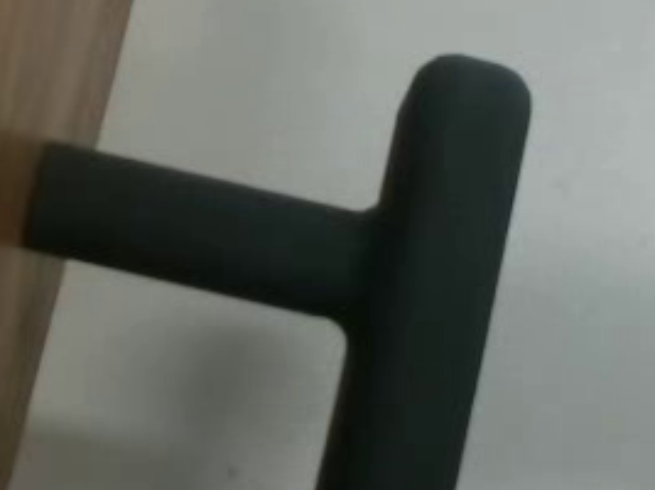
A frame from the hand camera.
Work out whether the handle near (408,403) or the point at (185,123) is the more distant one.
the point at (185,123)

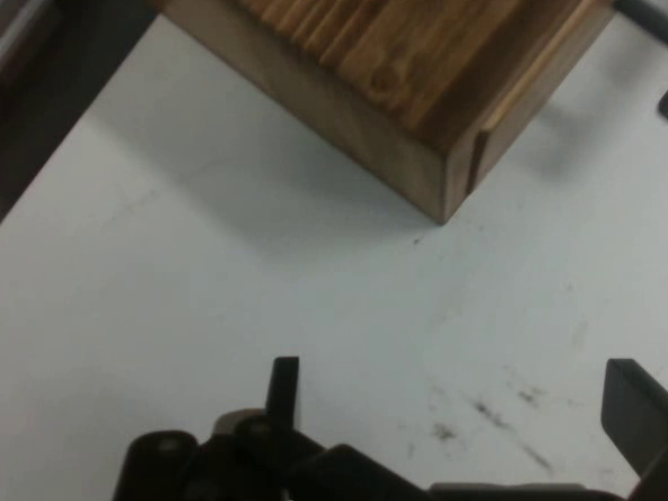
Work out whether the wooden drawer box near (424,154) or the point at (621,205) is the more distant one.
the point at (621,205)

